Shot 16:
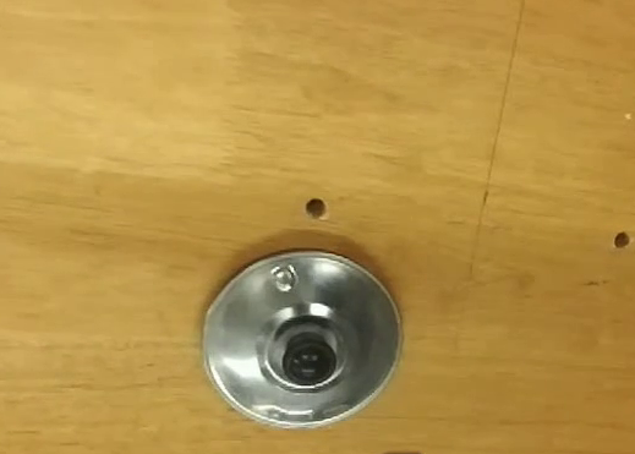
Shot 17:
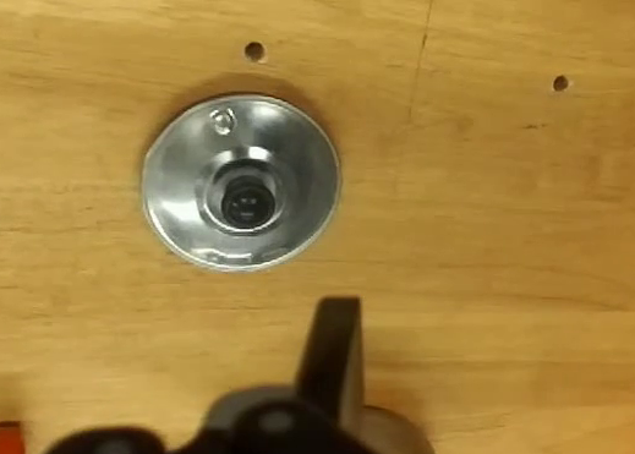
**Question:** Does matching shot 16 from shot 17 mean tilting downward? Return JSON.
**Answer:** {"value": "no"}

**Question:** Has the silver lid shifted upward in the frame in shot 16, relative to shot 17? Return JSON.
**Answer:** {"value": "no"}

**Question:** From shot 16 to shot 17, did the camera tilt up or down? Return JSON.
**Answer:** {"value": "down"}

